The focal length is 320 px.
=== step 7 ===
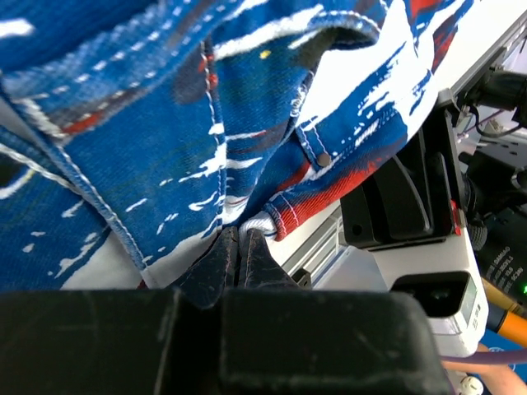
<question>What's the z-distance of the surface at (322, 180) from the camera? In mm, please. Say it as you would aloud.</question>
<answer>One hundred sixty-three millimetres.</answer>
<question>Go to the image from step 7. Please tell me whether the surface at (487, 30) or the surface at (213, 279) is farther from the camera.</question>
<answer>The surface at (487, 30).</answer>
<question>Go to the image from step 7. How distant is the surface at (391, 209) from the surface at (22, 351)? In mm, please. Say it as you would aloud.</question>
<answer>One hundred ninety-one millimetres.</answer>
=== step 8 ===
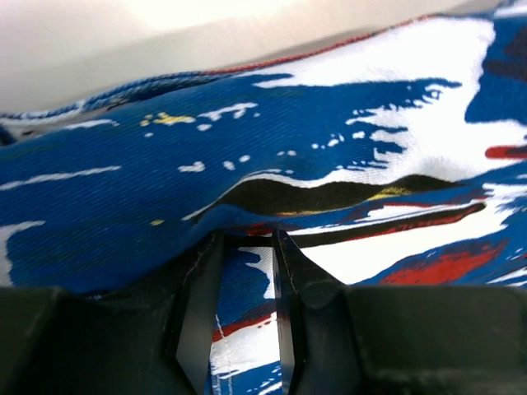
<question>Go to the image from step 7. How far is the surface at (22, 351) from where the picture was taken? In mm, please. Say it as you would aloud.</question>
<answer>Thirty-four millimetres.</answer>
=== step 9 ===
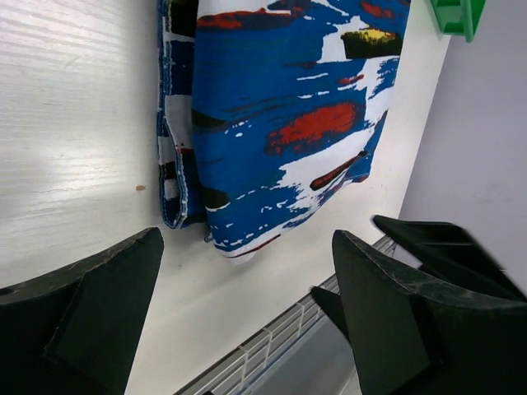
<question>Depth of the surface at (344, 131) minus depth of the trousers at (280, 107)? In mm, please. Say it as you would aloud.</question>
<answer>Seventy-five millimetres.</answer>
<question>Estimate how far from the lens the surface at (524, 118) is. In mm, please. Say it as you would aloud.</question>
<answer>Seven hundred sixty-nine millimetres.</answer>
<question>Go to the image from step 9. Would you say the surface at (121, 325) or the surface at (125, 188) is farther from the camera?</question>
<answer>The surface at (125, 188).</answer>
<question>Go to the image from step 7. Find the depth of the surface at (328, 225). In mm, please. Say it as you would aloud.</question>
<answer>Three hundred fifty millimetres.</answer>
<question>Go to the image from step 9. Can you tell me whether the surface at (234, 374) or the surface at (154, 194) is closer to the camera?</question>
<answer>The surface at (154, 194).</answer>
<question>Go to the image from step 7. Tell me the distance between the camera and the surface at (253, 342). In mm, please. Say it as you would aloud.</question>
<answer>Thirty-five millimetres.</answer>
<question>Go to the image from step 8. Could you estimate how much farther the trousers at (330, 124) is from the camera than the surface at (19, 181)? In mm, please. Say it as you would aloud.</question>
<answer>Thirty millimetres.</answer>
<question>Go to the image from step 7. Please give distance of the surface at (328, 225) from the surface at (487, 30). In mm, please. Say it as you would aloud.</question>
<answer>Three hundred sixty-nine millimetres.</answer>
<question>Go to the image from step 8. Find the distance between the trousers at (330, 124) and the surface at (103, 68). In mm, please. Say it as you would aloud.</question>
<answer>Eighty-two millimetres.</answer>
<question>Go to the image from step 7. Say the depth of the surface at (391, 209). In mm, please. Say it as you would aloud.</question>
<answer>One hundred ninety-six millimetres.</answer>
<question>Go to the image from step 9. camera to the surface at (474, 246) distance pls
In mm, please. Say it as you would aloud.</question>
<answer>Two hundred thirty-seven millimetres.</answer>
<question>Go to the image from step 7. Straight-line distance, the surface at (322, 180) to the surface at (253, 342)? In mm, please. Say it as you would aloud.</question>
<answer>One hundred thirty-four millimetres.</answer>
